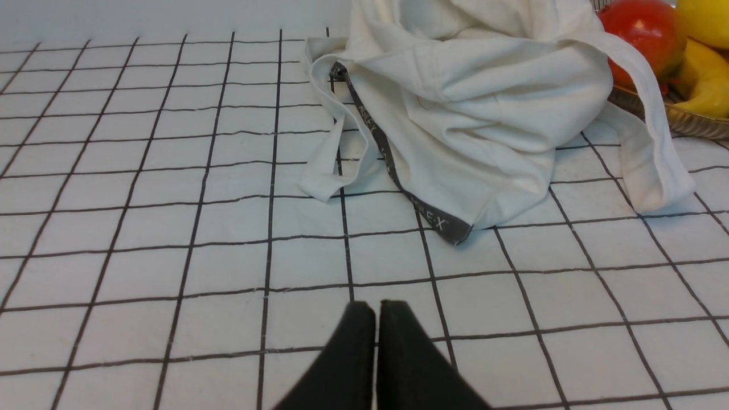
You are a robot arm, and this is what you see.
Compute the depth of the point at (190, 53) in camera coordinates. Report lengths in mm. 489 mm
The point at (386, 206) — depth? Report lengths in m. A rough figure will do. 0.33 m
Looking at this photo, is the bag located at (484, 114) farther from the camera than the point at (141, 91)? Nope
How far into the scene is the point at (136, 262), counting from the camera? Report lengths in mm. 300 mm
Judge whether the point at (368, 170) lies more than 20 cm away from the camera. Yep
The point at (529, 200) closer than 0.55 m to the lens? Yep
